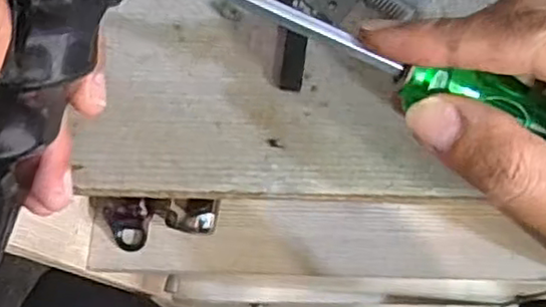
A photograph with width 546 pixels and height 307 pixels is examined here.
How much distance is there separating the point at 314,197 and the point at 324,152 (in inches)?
0.66

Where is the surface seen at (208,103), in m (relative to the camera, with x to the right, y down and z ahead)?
(-0.025, -0.020, 0.264)

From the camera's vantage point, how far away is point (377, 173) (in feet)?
0.827

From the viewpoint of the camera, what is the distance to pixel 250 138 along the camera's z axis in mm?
259

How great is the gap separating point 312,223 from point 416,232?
79mm

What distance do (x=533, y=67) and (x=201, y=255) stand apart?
0.383 m

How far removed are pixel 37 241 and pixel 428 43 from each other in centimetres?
35.4

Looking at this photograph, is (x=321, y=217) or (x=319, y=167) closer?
(x=319, y=167)

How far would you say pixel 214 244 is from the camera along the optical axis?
0.527 meters

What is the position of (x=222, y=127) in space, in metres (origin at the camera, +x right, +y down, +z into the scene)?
(-0.019, -0.010, 0.259)

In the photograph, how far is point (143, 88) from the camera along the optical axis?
0.268 metres

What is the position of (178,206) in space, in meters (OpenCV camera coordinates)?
(-0.068, 0.037, 0.505)

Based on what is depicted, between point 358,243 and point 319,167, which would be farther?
point 358,243

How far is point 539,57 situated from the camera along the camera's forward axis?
176mm

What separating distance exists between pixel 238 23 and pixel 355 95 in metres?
0.058

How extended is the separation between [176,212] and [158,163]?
250mm

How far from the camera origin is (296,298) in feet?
2.555

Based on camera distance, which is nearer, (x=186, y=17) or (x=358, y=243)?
(x=186, y=17)

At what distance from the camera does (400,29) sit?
192mm

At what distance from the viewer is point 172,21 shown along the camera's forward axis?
27.7 cm

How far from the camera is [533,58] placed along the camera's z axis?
0.579 ft
